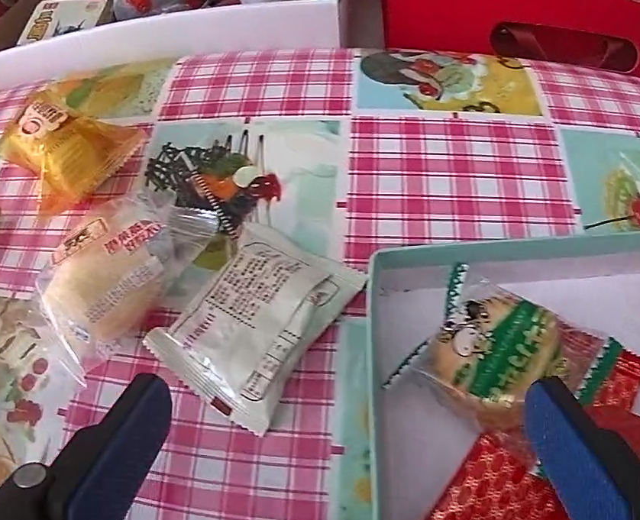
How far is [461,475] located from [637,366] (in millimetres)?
89

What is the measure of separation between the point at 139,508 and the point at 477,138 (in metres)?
0.25

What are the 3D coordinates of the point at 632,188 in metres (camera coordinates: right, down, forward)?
(0.182, -0.040, 0.228)

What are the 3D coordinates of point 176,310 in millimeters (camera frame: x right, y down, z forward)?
(-69, 24, 217)

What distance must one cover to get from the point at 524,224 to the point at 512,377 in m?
0.10

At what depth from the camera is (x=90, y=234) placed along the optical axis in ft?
0.62

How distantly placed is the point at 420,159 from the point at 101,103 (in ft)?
0.73

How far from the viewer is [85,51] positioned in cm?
33.4

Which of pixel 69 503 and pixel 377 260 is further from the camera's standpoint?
pixel 377 260

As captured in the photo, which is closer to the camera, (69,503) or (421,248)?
(69,503)

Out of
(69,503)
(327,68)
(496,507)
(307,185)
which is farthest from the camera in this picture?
(327,68)

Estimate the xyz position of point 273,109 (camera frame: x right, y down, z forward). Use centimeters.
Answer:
(-2.9, -9.1, 27.4)

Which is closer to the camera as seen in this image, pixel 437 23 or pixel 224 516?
pixel 224 516

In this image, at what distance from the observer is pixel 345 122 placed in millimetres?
264

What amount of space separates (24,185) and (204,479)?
226mm

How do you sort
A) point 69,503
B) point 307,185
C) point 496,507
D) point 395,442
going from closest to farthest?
point 69,503, point 496,507, point 395,442, point 307,185

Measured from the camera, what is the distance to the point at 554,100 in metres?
0.26

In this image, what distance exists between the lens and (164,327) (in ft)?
0.65

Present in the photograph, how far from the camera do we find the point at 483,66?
284 millimetres

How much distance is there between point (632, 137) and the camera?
9.52 inches

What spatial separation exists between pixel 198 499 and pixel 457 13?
38.3 centimetres

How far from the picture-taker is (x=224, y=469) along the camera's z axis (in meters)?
0.17

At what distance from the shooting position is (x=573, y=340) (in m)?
0.16
